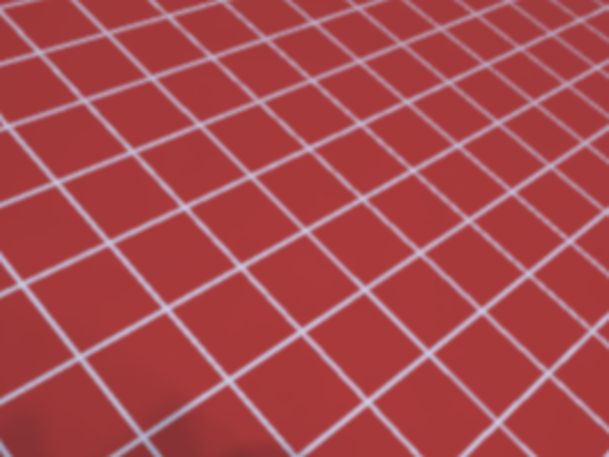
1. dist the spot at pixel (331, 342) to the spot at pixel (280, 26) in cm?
18.3
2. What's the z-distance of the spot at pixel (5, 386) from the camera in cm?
21.5
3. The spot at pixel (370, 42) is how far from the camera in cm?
38.2
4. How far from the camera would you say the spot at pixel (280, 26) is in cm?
37.1
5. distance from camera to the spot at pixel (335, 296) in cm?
26.9
